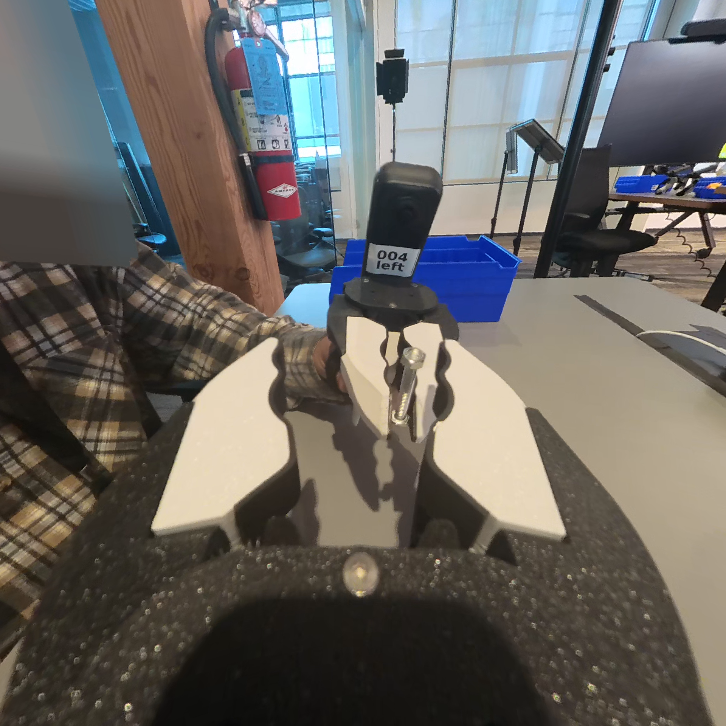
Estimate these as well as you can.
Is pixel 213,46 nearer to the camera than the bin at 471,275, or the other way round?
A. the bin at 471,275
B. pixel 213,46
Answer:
A
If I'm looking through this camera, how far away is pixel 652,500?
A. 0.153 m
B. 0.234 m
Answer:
B
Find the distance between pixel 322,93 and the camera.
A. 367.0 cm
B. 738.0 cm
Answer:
A
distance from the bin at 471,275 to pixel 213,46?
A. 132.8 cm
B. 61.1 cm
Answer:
B
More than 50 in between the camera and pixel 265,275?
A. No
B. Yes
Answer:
A
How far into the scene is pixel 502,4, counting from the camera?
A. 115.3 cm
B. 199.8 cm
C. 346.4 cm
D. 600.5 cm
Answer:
C
